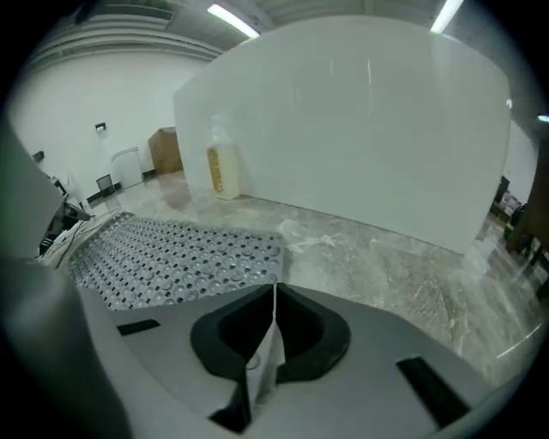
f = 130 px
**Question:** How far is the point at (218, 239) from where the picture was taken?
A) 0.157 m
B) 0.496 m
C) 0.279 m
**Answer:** C) 0.279 m

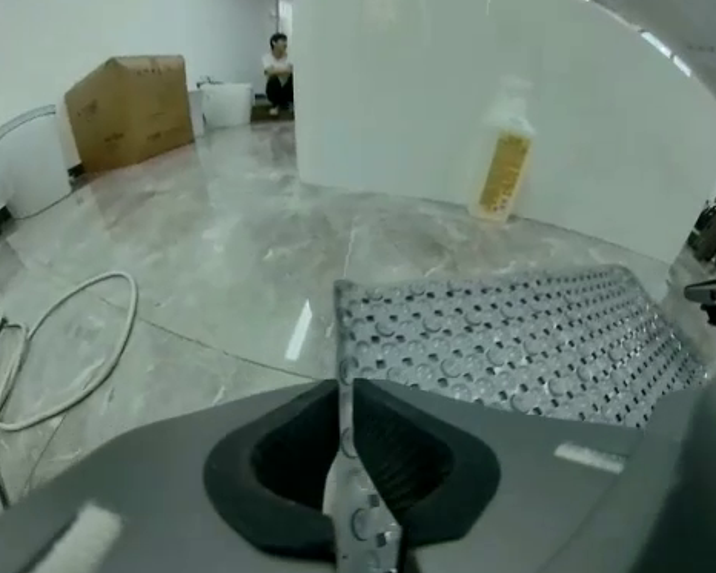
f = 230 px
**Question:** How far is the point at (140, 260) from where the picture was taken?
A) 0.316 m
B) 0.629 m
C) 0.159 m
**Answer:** A) 0.316 m

